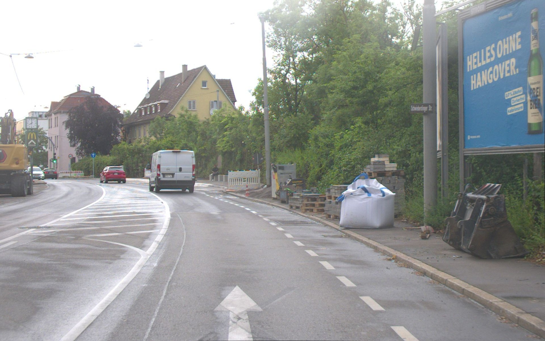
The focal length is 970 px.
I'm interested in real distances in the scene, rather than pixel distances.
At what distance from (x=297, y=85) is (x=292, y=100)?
1.02 m

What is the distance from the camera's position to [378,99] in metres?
28.8

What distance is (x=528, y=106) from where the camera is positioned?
16864 mm

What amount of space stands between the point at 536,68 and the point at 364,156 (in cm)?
1273

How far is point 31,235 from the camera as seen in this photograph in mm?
19586

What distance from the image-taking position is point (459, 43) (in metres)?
21.5

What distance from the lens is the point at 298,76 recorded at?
218 ft

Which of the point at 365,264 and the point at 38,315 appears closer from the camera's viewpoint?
the point at 38,315

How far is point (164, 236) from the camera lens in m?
19.8

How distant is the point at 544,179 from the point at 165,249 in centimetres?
640

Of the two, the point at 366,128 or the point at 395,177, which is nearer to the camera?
the point at 395,177

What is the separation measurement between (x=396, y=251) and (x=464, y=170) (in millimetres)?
4273

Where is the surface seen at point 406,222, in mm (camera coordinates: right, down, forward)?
(3246, 1321, 23183)

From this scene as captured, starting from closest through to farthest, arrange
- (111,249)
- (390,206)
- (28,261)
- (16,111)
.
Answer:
(28,261) < (111,249) < (390,206) < (16,111)

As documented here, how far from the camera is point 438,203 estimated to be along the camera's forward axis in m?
19.7

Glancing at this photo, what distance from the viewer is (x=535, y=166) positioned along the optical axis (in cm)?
1704

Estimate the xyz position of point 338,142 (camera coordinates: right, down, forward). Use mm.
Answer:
(2549, -925, 36632)

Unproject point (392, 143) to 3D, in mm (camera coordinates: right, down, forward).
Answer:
(3410, -650, 27261)

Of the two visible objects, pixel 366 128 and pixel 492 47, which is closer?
pixel 492 47

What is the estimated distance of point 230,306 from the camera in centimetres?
1020

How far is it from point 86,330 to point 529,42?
10.8 m

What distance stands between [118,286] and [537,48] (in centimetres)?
875

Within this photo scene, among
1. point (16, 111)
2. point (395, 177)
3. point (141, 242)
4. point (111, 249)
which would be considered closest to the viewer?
point (111, 249)
